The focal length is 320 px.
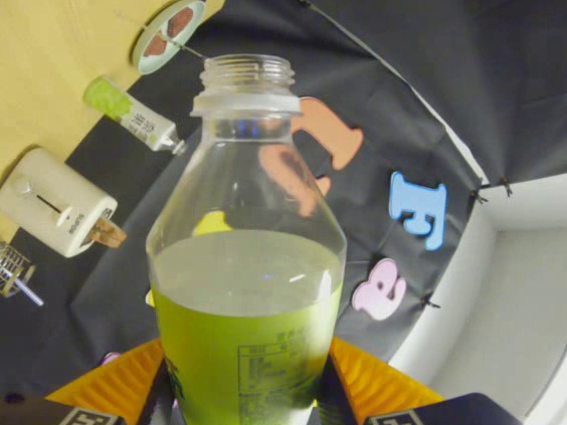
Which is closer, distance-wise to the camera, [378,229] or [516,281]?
[378,229]

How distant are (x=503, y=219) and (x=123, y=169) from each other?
7.058 ft

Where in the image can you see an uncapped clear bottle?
[246, 259]

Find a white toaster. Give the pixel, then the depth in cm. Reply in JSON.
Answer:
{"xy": [57, 202], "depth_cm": 42.3}

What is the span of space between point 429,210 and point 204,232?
48.11 inches

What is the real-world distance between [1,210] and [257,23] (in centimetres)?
85.4

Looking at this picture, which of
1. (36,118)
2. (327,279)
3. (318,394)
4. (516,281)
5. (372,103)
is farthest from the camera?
(516,281)

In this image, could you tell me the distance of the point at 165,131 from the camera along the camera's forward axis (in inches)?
20.42

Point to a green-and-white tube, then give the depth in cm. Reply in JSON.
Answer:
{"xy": [131, 114], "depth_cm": 48.5}

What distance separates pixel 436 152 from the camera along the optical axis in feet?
3.782

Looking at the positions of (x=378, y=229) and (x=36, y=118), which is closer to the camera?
(x=36, y=118)

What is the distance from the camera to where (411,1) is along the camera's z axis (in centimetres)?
70.7

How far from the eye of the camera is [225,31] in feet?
2.486

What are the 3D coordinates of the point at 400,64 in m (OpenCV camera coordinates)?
(0.421, -0.579, 0.962)

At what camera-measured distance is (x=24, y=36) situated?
23.8 cm

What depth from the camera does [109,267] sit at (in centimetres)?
72.2

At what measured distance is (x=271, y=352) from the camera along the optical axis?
8.9 cm

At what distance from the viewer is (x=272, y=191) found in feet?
0.309

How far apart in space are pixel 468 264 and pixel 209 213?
1.976 m

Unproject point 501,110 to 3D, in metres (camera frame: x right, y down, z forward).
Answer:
(0.833, -0.427, 0.949)

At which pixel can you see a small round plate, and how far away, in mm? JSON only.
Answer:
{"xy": [168, 33], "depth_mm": 602}

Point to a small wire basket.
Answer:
[5,269]
